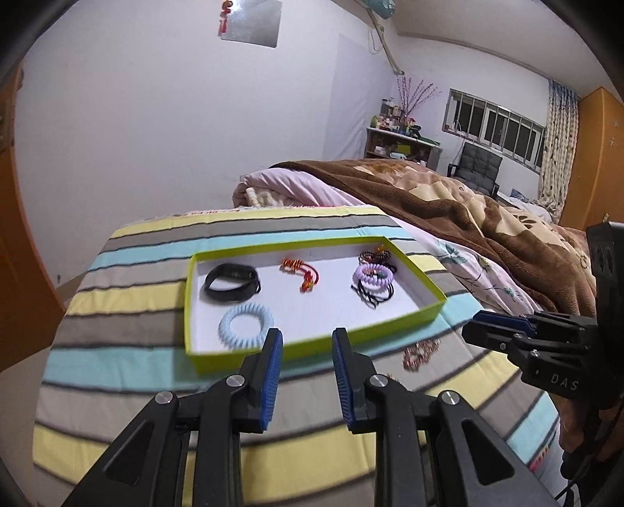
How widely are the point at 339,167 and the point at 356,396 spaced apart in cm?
80.9

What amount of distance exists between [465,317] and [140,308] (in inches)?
16.27

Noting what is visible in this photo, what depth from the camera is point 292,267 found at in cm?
31.5

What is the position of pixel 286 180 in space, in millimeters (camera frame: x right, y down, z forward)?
(-70, -274, 678)

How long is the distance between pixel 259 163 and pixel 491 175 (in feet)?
7.001

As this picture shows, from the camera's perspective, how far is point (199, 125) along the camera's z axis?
39.36 inches

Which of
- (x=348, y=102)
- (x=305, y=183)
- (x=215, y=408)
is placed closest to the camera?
(x=215, y=408)

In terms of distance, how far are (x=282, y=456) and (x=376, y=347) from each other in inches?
5.58

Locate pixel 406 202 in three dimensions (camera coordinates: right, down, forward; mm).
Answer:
(312, -227, 706)

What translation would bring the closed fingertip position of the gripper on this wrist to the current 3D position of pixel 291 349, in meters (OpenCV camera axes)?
(-0.015, 0.029, 0.063)

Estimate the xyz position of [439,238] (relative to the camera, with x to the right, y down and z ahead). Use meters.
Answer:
(0.346, -0.091, 0.568)

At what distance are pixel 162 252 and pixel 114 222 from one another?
0.993 m

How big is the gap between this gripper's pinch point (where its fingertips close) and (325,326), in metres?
0.118

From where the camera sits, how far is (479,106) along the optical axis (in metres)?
1.558

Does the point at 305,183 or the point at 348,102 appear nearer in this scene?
the point at 305,183

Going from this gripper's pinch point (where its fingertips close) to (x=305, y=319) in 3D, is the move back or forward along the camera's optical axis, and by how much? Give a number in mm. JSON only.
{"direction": "forward", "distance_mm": 120}

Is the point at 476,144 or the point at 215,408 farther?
the point at 476,144

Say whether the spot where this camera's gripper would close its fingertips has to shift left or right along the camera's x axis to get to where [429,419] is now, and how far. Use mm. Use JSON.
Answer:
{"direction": "right", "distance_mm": 40}

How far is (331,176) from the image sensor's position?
71.1cm

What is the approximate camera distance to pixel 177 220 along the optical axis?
401 millimetres

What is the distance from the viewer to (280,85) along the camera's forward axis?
119.7cm

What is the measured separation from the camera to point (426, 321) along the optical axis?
26.2 centimetres

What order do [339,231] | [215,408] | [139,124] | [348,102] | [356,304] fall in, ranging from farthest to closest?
[348,102], [139,124], [339,231], [356,304], [215,408]

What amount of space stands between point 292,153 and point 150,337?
5.534 feet

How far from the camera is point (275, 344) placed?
10.3 centimetres

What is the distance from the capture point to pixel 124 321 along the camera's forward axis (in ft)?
0.679

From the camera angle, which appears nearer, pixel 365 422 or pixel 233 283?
pixel 365 422
